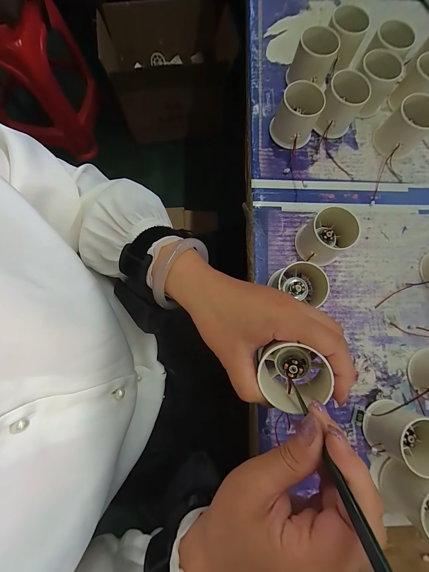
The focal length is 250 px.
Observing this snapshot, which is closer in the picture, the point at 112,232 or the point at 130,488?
the point at 112,232

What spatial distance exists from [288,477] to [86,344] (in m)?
0.17

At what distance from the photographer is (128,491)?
0.29 m

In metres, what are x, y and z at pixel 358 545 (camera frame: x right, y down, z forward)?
(0.063, 0.114, 0.109)

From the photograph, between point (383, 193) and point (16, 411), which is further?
point (383, 193)

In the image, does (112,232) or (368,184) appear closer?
(112,232)

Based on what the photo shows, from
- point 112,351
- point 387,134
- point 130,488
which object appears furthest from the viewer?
point 387,134

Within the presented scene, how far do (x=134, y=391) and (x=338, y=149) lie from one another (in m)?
0.40

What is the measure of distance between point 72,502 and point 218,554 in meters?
0.10

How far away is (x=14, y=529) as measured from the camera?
0.14m

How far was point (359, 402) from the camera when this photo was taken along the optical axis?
0.28m

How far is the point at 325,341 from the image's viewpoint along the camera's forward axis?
16.6 centimetres

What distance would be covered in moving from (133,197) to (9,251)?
0.427 feet

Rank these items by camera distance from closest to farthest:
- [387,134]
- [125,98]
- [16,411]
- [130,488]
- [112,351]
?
[16,411] < [112,351] < [130,488] < [387,134] < [125,98]

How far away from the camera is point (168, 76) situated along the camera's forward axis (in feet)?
2.77

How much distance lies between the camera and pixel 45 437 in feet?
0.56

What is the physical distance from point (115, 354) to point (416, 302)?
35.0 cm

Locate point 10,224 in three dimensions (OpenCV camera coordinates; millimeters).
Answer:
(-130, -39, 158)

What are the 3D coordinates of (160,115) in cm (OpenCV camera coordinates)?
(-21.8, -68.8, 100.3)

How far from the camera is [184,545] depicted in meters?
0.17

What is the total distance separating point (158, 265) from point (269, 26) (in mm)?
439

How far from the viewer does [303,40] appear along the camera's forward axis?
32.5 cm

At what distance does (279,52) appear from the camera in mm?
370
